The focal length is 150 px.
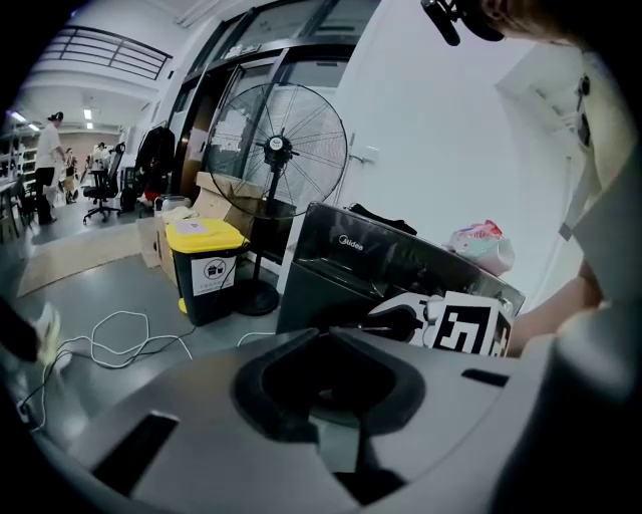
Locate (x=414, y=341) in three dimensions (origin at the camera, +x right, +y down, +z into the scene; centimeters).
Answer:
(11.8, 10.8, 16.0)

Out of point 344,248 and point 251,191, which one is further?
point 251,191

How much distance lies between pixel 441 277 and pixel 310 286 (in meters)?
0.26

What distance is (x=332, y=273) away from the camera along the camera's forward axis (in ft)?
0.98

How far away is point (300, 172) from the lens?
2.940ft

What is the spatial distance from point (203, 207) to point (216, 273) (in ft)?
2.67

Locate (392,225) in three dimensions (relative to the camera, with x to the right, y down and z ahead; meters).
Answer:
(0.260, -0.115, 0.520)

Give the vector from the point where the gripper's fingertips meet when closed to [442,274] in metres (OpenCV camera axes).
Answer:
(0.213, -0.021, 0.122)

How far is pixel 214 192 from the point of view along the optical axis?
1.09 m

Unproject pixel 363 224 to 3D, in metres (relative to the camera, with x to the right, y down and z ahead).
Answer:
(0.074, -0.057, 0.258)

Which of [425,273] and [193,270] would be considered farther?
[193,270]

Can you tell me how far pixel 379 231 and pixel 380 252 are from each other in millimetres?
38

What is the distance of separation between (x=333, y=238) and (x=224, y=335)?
3.000ft

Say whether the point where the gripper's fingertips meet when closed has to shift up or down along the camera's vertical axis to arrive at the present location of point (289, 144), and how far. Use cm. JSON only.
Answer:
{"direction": "up", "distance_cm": 68.2}

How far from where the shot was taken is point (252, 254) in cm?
159.0

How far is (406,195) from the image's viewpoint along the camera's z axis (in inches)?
33.42

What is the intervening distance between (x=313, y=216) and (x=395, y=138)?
97.2cm

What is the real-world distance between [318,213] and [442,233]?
0.98 m

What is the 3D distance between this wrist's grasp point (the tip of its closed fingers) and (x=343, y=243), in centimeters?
18.8

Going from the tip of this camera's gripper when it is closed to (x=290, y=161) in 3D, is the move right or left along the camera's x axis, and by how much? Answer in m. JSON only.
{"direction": "left", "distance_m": 0.198}

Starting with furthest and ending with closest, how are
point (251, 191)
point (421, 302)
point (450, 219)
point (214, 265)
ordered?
1. point (251, 191)
2. point (450, 219)
3. point (214, 265)
4. point (421, 302)

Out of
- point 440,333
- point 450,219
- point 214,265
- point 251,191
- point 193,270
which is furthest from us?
point 251,191

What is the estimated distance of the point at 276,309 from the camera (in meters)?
1.12

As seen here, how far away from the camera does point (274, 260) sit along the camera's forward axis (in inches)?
62.04

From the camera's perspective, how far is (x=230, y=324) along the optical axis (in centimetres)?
83.6

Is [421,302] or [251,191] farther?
[251,191]

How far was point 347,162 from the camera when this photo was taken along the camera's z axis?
88.6 cm
